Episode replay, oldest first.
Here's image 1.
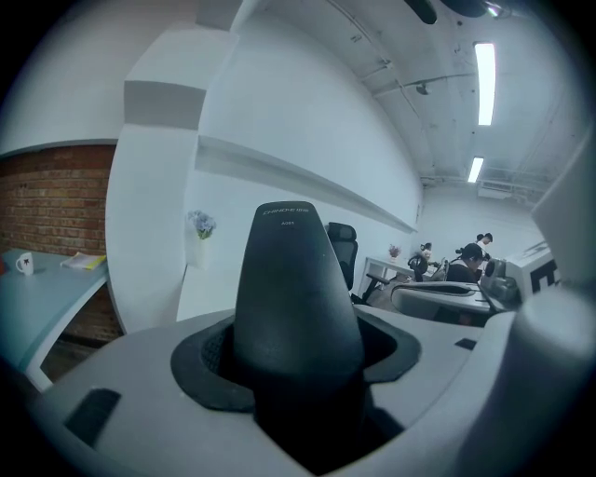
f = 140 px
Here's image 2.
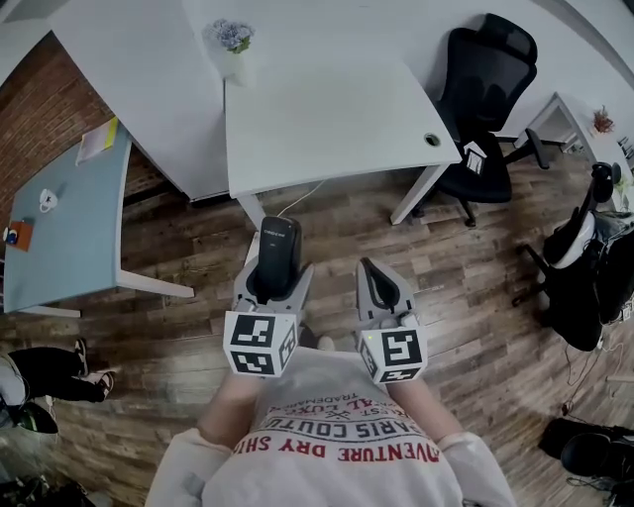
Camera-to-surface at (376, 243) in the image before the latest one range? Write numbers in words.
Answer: Two hundred twelve centimetres
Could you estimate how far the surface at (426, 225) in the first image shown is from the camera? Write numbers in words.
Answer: Three hundred forty-eight centimetres
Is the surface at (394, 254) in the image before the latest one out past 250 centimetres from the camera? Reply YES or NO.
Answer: NO
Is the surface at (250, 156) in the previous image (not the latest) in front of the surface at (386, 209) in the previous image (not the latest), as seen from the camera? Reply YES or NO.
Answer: YES
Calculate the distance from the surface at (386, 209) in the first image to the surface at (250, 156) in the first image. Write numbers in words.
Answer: One hundred eighty-nine centimetres
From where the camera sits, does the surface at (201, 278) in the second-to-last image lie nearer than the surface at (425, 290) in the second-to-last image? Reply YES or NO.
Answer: NO
